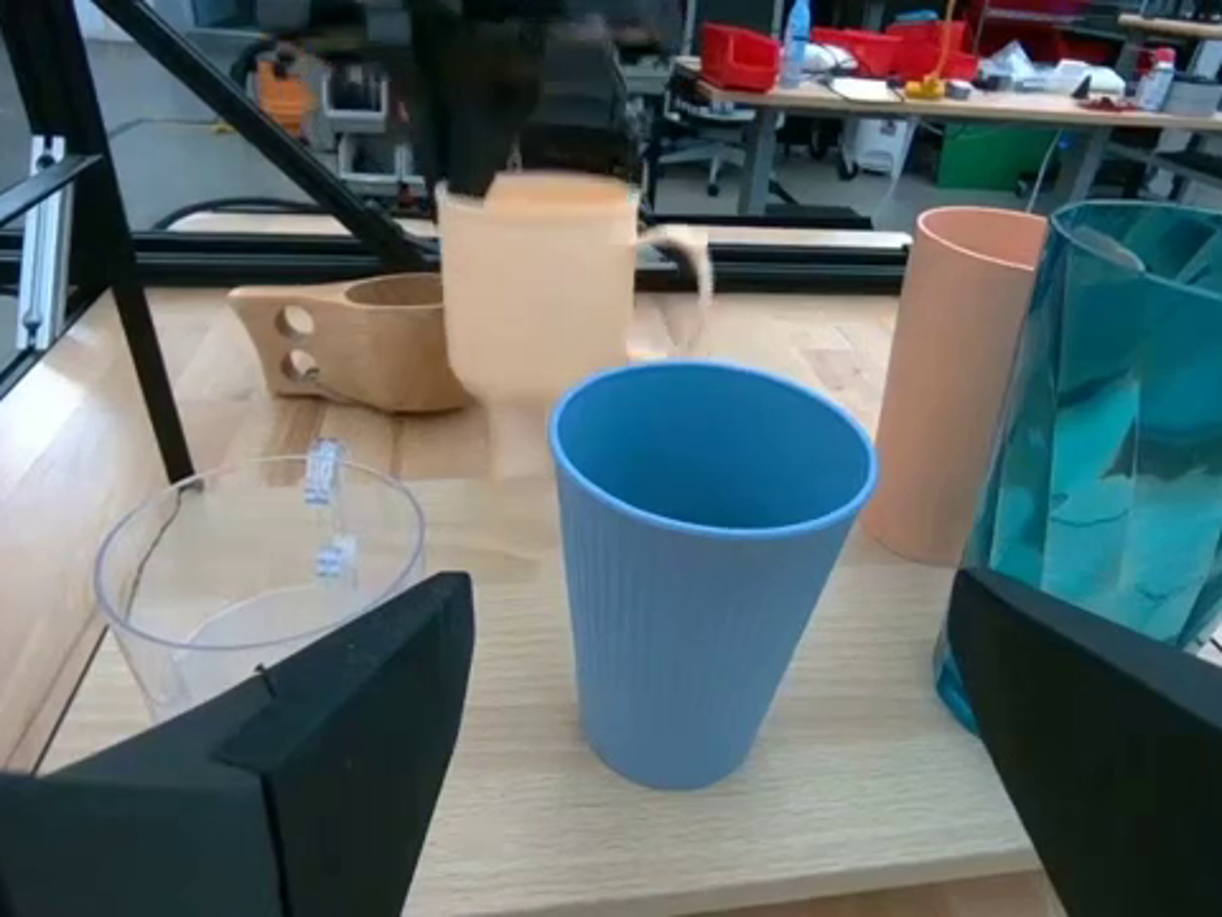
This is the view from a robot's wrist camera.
- Is the blue cup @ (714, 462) narrow enough to fit between fingers that open to 5.1 cm?
1: No
2: Yes
- 1
- To bring the tan mug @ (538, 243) over to the blue cup, does the robot need to move it down or up in the image?
1: up
2: down
- 2
